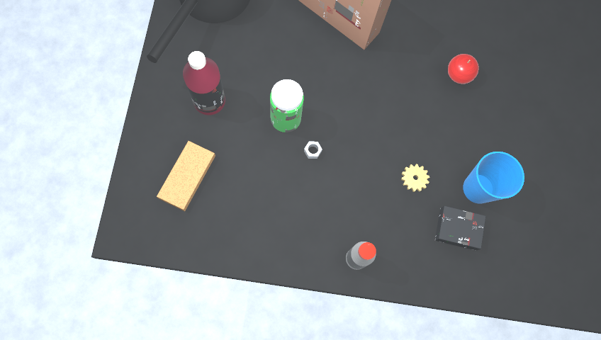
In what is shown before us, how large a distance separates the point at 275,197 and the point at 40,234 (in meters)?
1.07

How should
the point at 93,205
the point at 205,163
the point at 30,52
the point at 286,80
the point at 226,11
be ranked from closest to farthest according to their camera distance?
the point at 286,80 < the point at 205,163 < the point at 226,11 < the point at 93,205 < the point at 30,52

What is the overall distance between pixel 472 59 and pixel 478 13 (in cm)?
16.3

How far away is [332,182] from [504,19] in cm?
55.6

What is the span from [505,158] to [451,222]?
162 mm

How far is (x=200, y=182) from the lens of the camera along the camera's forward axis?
3.575 feet

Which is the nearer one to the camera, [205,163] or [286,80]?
[286,80]

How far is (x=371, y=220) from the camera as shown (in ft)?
3.56

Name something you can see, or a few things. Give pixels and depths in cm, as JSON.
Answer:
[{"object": "gear", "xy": [413, 182], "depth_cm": 110.3}, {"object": "nut", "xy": [312, 144], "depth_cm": 111.0}, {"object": "bottle", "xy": [204, 83], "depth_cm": 99.4}, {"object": "box", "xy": [460, 228], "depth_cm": 106.0}]

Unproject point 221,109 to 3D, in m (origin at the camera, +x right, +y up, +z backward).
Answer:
(-0.167, 0.128, -1.133)

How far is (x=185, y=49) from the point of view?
116.6 cm

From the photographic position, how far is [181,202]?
41.64 inches

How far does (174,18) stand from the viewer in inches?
41.99

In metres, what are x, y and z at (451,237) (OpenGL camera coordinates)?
(0.296, -0.133, -1.055)

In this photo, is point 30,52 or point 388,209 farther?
point 30,52

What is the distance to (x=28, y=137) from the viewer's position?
73.03 inches

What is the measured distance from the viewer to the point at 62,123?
6.146 feet

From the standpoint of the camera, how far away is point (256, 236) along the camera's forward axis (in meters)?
1.07
